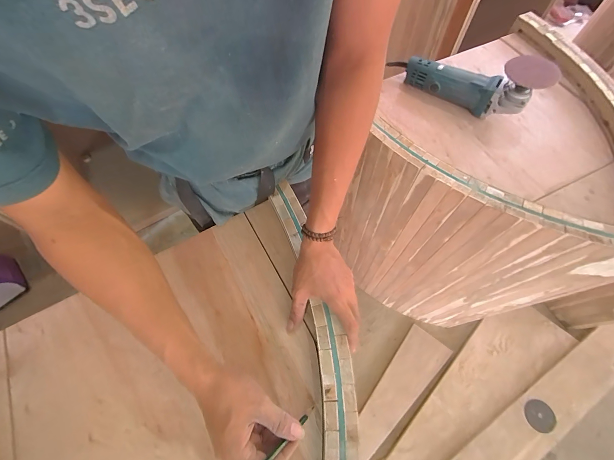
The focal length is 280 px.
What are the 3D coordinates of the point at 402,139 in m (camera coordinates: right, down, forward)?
(0.189, -0.179, 0.545)

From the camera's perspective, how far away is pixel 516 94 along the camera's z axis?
563 millimetres

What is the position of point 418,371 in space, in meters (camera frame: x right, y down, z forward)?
(0.475, 0.603, 1.176)

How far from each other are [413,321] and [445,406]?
339 mm

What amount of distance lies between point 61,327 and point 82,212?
0.28 meters

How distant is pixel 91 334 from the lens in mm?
435

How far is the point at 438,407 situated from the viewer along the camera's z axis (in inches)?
42.87

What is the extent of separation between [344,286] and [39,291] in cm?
207.7

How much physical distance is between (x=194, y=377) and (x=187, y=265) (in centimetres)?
21.4

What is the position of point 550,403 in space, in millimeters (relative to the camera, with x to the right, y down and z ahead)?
(927, 659, 1049)

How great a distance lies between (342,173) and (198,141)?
0.596ft

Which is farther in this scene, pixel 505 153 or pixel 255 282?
pixel 505 153

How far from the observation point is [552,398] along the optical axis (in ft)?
3.46

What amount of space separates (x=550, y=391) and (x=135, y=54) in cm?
155.9

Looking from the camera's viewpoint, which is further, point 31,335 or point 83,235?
point 31,335

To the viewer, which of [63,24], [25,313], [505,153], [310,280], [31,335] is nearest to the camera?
[63,24]

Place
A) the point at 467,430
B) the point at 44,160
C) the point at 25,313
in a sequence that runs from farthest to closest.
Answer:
the point at 25,313 > the point at 467,430 > the point at 44,160

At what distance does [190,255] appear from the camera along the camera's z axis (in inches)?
18.89

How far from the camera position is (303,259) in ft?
1.30

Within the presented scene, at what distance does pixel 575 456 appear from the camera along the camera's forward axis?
1.14 meters

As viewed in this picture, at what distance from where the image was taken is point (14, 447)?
0.37 meters

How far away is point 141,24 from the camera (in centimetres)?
17.8

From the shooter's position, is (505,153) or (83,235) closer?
(83,235)
